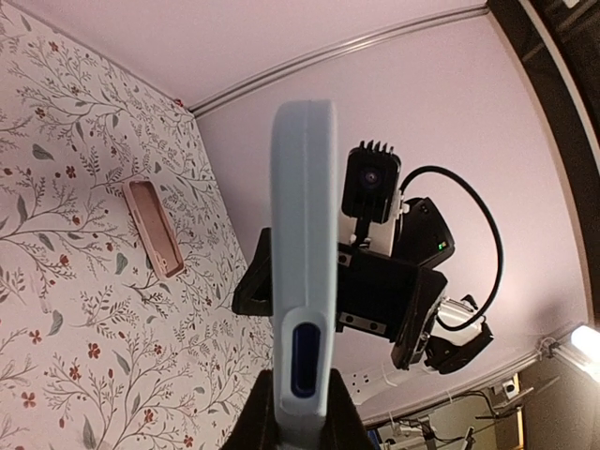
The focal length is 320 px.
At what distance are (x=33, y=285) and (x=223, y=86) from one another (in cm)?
71.6

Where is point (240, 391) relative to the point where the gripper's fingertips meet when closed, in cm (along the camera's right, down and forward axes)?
(-9.8, 24.2, 39.7)

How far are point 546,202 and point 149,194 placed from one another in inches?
38.62

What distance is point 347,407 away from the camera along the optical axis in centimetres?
6.8

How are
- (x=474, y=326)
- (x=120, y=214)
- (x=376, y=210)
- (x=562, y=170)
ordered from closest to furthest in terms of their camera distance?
(x=376, y=210)
(x=120, y=214)
(x=474, y=326)
(x=562, y=170)

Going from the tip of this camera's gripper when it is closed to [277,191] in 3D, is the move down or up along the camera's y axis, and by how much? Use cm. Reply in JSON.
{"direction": "up", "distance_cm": 5.7}

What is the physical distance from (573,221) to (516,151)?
2.01 m

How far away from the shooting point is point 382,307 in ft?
0.76

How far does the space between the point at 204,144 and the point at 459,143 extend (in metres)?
0.70

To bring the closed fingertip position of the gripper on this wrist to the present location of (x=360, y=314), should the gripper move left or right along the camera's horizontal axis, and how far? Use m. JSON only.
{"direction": "right", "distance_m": 0.048}

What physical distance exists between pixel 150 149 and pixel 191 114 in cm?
31.5

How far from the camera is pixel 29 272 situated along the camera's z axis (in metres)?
0.21

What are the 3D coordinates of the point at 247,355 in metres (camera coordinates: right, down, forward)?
(-0.096, 0.262, 0.577)

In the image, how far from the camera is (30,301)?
200mm

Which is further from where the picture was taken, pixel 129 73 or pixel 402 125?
pixel 402 125

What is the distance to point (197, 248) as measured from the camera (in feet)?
1.83

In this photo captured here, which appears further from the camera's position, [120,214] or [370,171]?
[120,214]

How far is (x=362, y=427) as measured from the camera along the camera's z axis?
0.06m

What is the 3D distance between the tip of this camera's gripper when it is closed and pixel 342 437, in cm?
3.8

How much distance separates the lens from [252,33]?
60.3cm

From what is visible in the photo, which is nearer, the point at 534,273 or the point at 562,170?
the point at 534,273

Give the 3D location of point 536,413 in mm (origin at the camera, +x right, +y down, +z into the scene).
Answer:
(3112, 2516, 2813)

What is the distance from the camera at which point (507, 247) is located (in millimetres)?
751

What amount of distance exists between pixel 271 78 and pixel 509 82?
0.69m

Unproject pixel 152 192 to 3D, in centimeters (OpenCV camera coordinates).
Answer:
(-22.6, -4.3, 46.3)

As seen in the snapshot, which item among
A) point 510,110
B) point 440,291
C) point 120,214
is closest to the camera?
point 440,291

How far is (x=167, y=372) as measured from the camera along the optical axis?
34.1 cm
